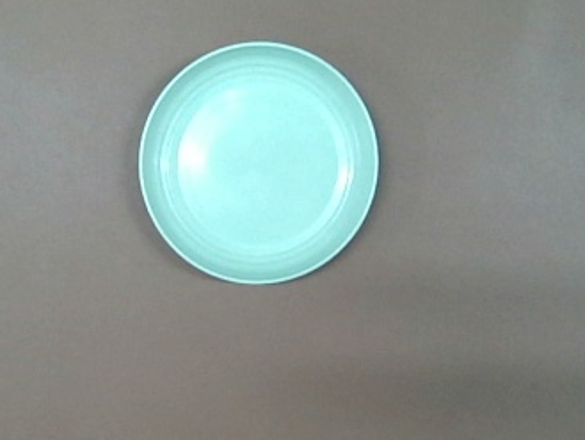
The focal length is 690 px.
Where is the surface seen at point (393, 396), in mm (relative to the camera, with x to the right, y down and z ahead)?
(90, 160, 625)

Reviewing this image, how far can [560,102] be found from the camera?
631mm

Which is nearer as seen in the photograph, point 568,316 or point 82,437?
point 82,437

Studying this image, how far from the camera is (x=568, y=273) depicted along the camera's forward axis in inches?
25.08

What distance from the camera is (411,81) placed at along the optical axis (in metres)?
0.618

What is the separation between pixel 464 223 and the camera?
62.7 centimetres

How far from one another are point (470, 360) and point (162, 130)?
1.113 feet

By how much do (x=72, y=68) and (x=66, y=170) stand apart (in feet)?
0.285

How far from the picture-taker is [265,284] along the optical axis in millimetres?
611

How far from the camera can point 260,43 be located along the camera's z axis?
0.581 metres

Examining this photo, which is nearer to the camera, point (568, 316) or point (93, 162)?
point (93, 162)

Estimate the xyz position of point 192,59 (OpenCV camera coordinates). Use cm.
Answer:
(-8.7, -13.6, 60.0)

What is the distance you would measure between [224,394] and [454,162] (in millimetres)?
286

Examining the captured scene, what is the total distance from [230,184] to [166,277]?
3.90 inches

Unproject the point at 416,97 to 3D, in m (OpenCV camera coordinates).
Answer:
(0.104, -0.104, 0.619)

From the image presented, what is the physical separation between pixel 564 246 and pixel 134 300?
0.382m

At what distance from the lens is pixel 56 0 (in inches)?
23.10

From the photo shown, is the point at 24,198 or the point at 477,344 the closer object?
the point at 24,198

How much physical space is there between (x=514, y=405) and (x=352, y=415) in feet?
0.480

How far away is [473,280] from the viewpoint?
2.064 ft

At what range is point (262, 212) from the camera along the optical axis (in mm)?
605
